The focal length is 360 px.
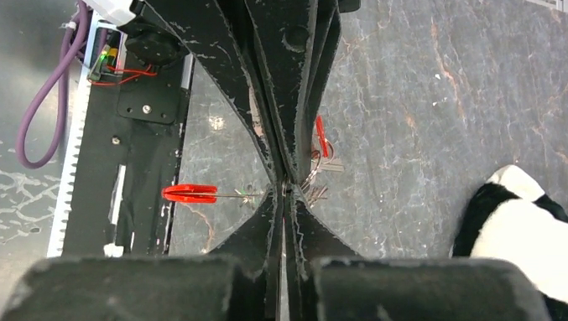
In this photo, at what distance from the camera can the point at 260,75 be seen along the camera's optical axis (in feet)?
0.394

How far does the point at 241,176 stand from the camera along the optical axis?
484 millimetres

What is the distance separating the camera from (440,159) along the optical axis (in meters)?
0.570

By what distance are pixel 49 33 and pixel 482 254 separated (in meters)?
0.621

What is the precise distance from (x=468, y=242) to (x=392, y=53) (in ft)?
1.002

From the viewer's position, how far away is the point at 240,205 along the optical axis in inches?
18.93

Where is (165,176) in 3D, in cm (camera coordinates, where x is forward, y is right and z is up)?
(45.8, -14.8, -2.0)

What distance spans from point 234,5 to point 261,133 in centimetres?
4.9

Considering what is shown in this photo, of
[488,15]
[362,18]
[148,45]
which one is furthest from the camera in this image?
[488,15]

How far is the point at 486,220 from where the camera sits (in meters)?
0.515

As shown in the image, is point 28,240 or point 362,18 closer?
point 28,240

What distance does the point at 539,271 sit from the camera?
442mm

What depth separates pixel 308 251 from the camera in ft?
0.267

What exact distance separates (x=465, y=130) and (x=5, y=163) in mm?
640

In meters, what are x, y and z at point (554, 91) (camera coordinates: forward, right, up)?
(0.650, 0.497, 0.126)

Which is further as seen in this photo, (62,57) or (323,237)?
(62,57)

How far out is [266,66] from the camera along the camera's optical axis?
0.374ft

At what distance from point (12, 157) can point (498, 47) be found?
74.4cm

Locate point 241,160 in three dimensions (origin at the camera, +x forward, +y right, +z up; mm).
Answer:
(486, -57, 0)

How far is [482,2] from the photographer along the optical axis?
622 millimetres

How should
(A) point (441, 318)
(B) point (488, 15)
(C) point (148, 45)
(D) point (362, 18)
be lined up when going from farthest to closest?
(B) point (488, 15), (D) point (362, 18), (C) point (148, 45), (A) point (441, 318)

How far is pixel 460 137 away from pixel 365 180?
18.8cm

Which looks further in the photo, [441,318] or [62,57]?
[62,57]
